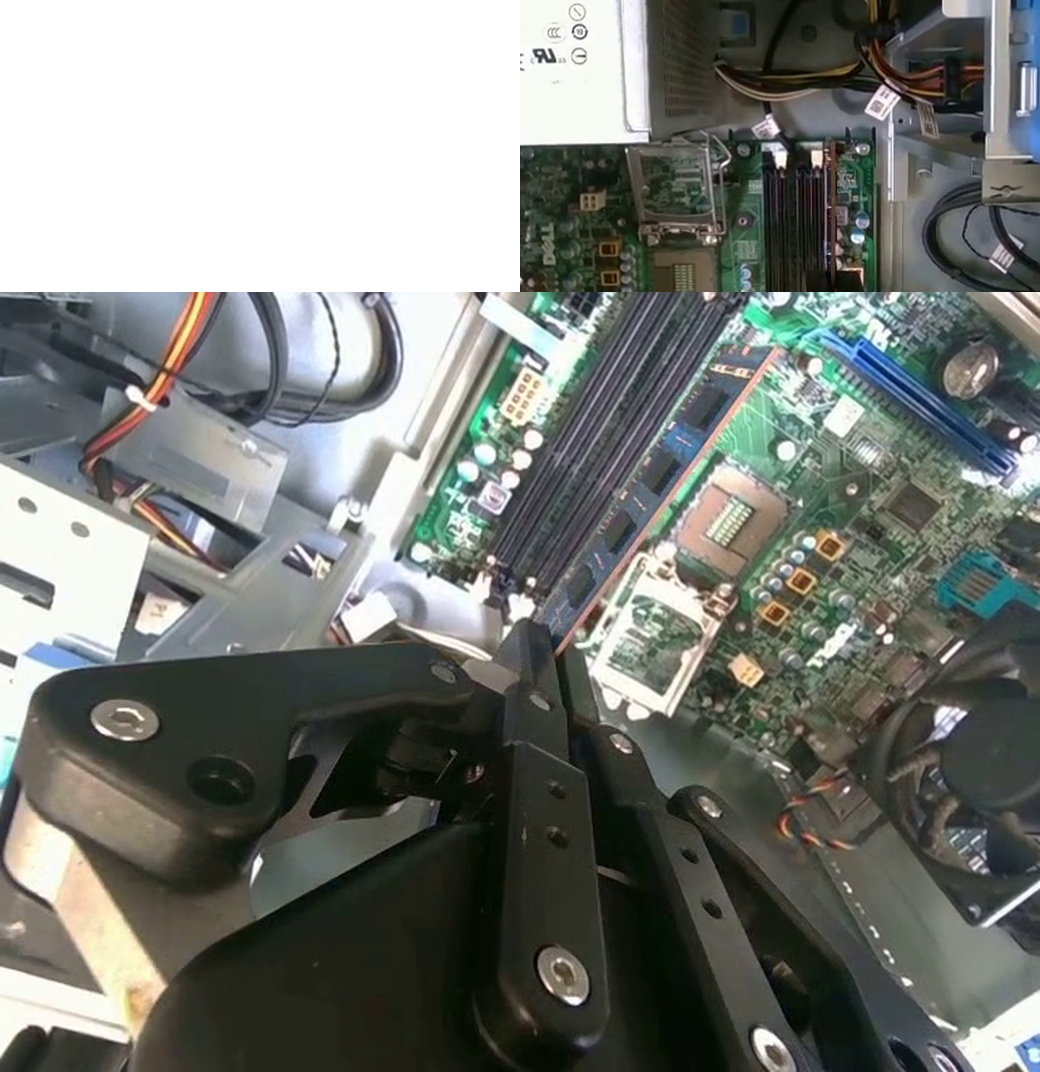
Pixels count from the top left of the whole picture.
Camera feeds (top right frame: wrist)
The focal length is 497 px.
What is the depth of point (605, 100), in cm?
15.5
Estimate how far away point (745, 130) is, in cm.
30.7
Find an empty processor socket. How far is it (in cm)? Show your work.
Location: (678, 271)
Edge pixels: (650, 280), (717, 280)
Size in pixels = 717 - 650 = 67 px
True size ≈ 4.1 cm
Distance from the camera = focal length × true size / size in pixels = 497 × 4.1 / 67 = 30.4 cm
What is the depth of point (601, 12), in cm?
15.3
